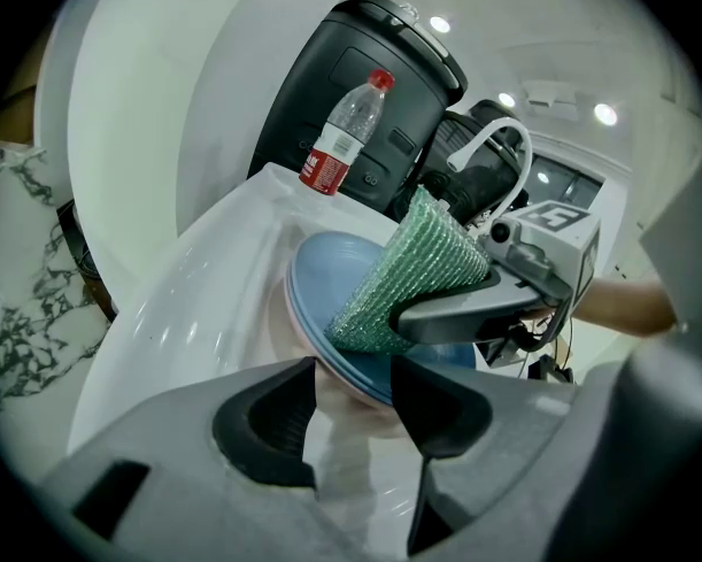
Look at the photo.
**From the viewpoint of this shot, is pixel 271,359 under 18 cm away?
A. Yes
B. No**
A. Yes

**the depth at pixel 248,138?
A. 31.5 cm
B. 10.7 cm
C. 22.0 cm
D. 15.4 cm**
C. 22.0 cm

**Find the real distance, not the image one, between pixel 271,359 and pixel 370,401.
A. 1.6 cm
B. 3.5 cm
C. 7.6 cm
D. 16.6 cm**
C. 7.6 cm

